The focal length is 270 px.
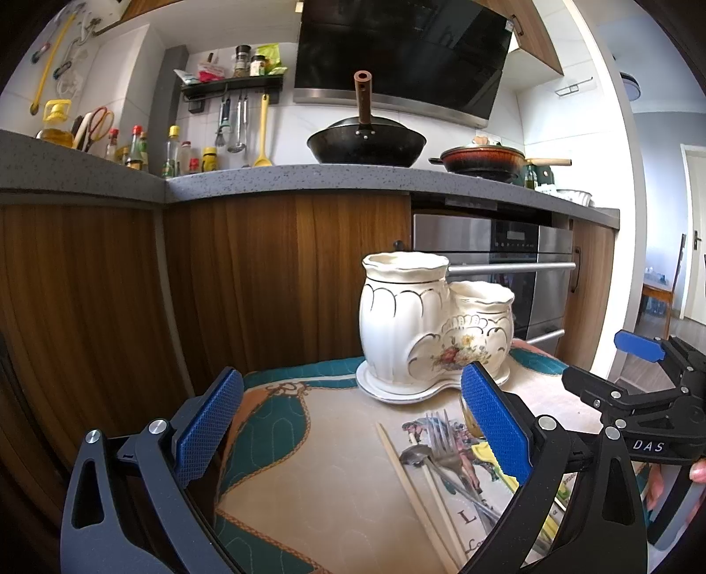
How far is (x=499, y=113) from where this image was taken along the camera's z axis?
3.557 feet

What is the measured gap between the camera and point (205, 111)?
30.77 inches

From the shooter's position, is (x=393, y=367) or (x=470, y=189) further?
(x=470, y=189)

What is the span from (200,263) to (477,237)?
565 millimetres

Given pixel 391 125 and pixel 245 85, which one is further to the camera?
pixel 245 85

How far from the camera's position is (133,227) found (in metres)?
0.300

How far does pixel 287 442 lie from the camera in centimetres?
21.6

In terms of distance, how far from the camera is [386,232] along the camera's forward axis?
1.637 feet

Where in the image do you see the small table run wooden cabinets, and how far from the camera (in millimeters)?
(265, 283), 466 millimeters

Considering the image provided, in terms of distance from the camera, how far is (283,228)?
0.452 metres

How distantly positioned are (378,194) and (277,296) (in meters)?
0.261

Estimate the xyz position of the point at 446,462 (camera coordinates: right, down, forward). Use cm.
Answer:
(7.9, 14.5, 18.9)

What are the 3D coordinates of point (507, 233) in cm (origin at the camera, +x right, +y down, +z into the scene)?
(37.4, -14.0, 57.3)

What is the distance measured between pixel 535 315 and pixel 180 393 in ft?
2.983

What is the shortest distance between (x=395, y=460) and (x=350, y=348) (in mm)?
343

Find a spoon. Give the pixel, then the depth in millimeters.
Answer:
[417,455], 201 millimeters

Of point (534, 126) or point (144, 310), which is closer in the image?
point (144, 310)

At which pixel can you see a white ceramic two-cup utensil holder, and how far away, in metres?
[428, 331], 0.236 metres

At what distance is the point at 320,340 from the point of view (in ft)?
1.697

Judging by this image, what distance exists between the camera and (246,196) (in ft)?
1.383
